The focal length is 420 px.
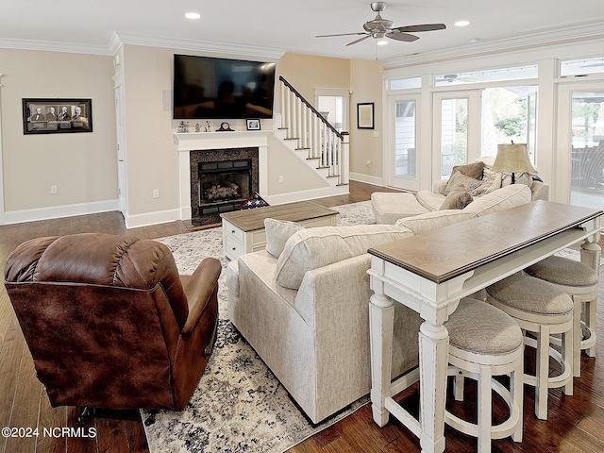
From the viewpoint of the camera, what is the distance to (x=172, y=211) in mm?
6465

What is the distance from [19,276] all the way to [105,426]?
34.9 inches

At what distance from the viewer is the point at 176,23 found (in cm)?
499

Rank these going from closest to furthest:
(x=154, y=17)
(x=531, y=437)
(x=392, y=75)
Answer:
(x=531, y=437), (x=154, y=17), (x=392, y=75)

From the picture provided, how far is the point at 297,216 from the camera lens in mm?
4375

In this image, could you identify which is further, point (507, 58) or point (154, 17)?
point (507, 58)

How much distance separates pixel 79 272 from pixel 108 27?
4.66 meters

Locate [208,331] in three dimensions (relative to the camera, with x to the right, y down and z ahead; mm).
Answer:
(-537, 602, 2420)

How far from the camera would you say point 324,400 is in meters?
2.02

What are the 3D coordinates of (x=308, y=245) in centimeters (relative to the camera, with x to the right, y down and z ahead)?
(3, 9, 195)

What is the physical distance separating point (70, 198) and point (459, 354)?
21.7 feet

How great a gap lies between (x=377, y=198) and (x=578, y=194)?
2.75 metres

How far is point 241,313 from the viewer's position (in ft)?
9.12

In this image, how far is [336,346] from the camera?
78.6 inches

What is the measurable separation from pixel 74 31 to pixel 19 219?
2903mm

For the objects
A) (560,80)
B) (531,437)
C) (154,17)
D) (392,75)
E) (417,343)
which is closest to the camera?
(531,437)

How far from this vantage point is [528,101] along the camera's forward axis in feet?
20.2

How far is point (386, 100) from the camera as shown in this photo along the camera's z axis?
859cm

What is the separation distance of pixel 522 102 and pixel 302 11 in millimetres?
3687

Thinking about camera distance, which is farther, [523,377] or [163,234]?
[163,234]

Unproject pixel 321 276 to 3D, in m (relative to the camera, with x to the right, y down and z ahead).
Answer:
(0.09, 0.22, 1.88)

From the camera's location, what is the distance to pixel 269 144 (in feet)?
23.7

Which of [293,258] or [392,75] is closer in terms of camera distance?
[293,258]
